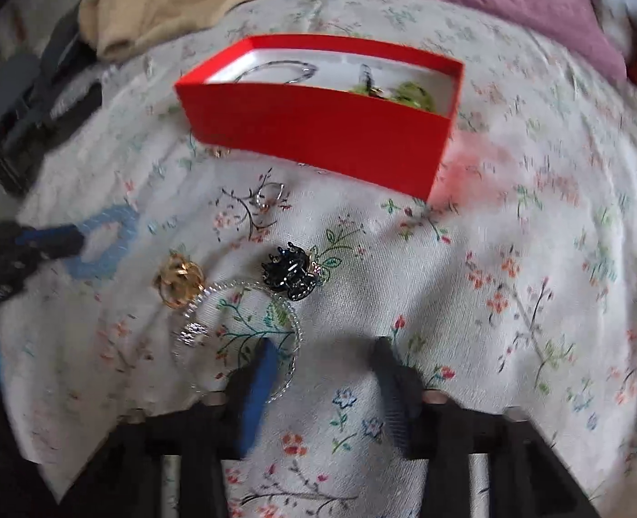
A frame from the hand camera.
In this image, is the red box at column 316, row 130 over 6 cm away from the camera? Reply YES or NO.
YES
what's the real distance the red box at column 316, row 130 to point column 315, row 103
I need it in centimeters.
Approximately 1.8 cm
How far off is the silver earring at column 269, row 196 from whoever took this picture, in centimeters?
Approximately 16.0 cm
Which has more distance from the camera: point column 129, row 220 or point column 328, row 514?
Point column 129, row 220
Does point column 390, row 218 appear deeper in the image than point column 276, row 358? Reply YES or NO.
YES
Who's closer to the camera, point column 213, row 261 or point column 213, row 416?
Point column 213, row 416
